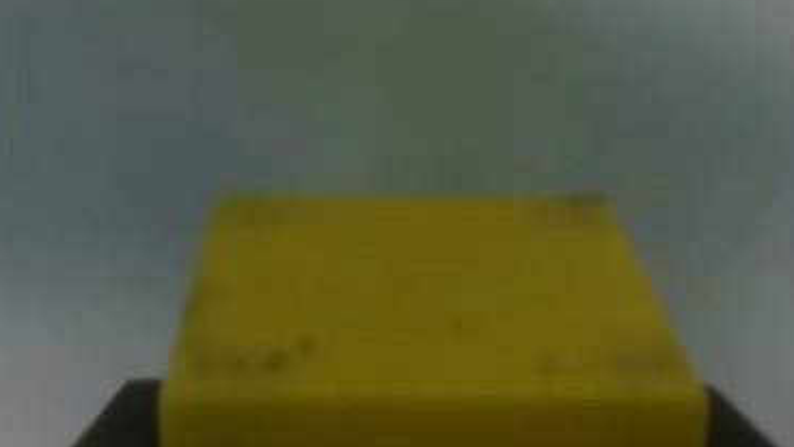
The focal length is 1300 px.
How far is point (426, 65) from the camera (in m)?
0.158
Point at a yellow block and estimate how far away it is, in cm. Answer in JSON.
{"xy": [434, 407], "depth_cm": 9.6}
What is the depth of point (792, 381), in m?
0.170
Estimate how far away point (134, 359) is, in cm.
17.6
